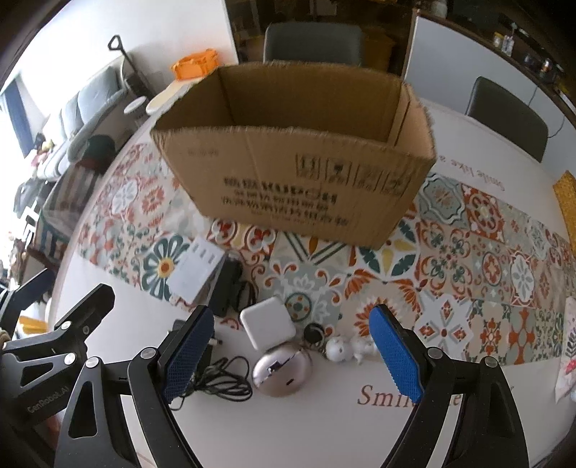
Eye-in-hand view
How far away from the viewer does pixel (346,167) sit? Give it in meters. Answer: About 0.143 meters from the camera.
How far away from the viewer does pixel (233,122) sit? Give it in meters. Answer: About 0.284 meters from the camera.
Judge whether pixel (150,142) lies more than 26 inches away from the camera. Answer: no
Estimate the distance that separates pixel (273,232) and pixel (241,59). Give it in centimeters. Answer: Looks like 117.3 centimeters.
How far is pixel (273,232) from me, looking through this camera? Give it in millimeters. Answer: Looks like 273 millimeters.
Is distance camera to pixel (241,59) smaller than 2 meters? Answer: yes
